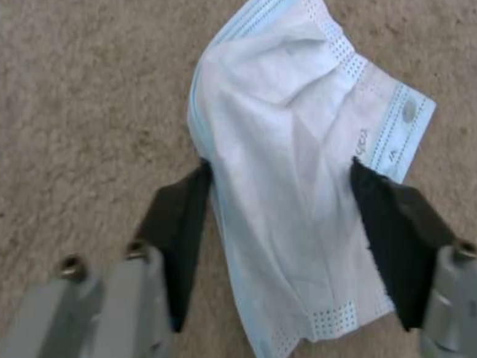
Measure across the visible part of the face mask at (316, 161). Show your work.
True size ≈ 9.6 cm
Edge pixels: (213, 189), (422, 133)
Size in the image = √((422 - 213)² + (189 - 133)²) = 216 px
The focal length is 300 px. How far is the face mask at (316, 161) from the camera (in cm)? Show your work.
Distance = focal length · true size / size in the image = 300 · 9.6 / 216 = 13.3 cm
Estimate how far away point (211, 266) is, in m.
0.13
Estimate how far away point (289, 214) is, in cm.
11.6
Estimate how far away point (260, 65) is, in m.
0.13
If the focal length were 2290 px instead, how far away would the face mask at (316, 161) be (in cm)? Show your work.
Distance = focal length · true size / size in the image = 2290 · 9.6 / 216 = 101.8 cm
